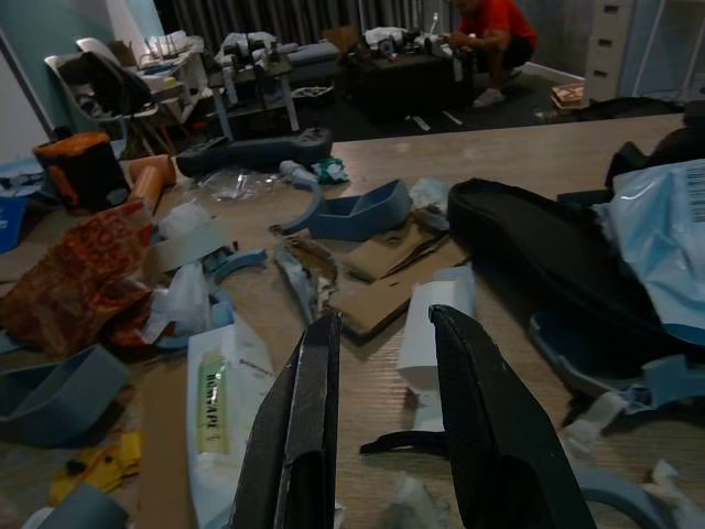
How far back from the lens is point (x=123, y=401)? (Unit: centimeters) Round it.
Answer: 28 centimeters.
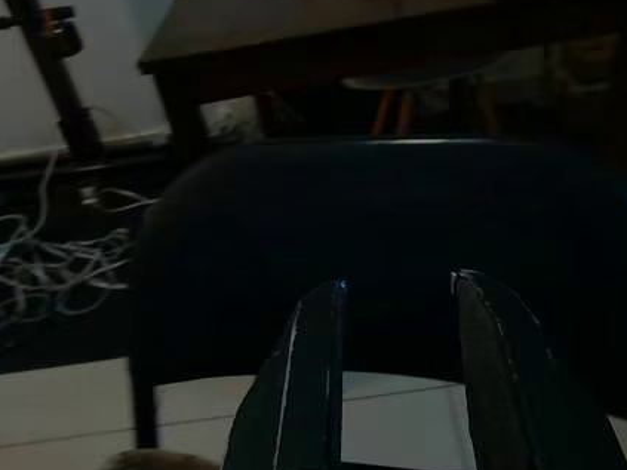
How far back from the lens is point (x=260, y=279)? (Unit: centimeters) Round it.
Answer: 46 centimeters.
